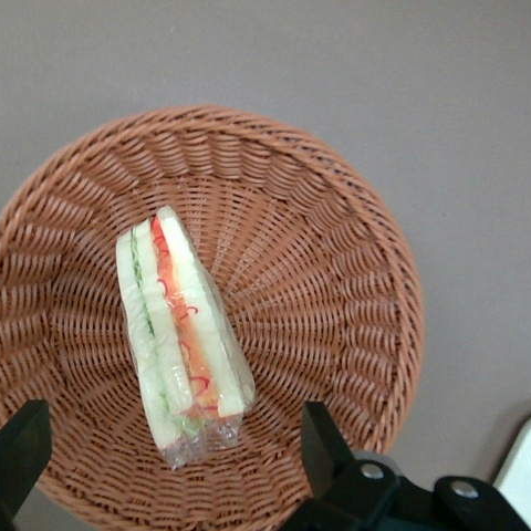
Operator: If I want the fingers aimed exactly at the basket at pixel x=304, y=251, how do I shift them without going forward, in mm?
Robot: right: 81 and up: 41
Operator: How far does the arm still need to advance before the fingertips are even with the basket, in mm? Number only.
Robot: 155
